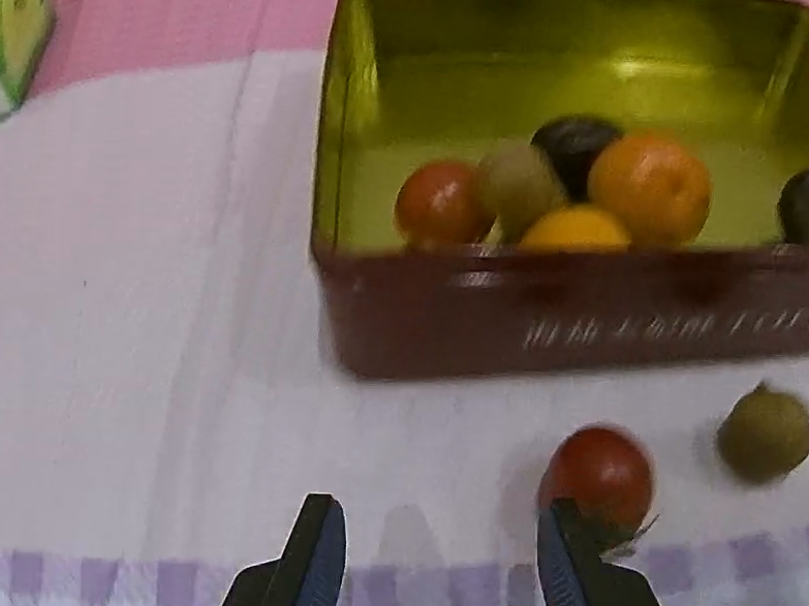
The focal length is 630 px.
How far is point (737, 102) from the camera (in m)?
0.267
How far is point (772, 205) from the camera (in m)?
0.227
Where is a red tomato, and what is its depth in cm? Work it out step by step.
Position in the image: (597, 467)
Edge pixels: (552, 458), (652, 494)
Apparent size = √((652 − 552)² + (494 − 458)²) = 106 px
Physical size ≈ 2.5 cm
Distance from the camera = focal length × physical size ÷ apparent size = 630 × 2.5 ÷ 106 = 14.9 cm
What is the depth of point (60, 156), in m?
0.251
